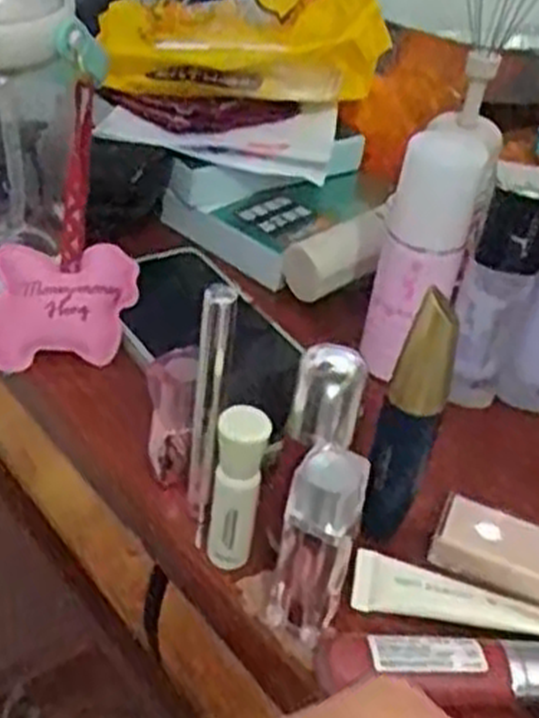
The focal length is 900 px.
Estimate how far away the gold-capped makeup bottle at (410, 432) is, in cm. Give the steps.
Endpoints: (448, 299), (370, 542)
Physical span ≈ 9.7 cm
Apparent span = √((448 − 370)² + (542 − 299)²) = 255 px
Distance = focal length × physical span / apparent span = 900 × 9.7 / 255 = 34.2 cm
